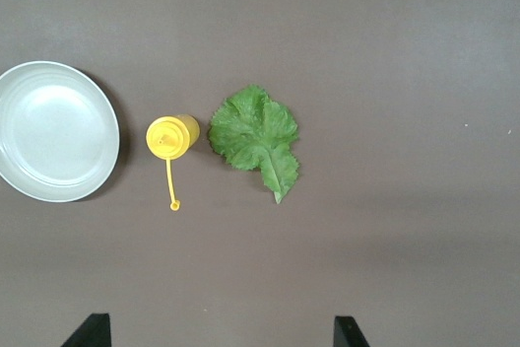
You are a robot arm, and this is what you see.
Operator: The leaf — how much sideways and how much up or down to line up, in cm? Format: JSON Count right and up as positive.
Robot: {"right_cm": 1.9, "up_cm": 9.4}
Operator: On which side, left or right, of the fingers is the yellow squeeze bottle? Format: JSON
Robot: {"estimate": "left"}
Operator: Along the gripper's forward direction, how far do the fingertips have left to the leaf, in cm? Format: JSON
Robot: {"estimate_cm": 39.2}
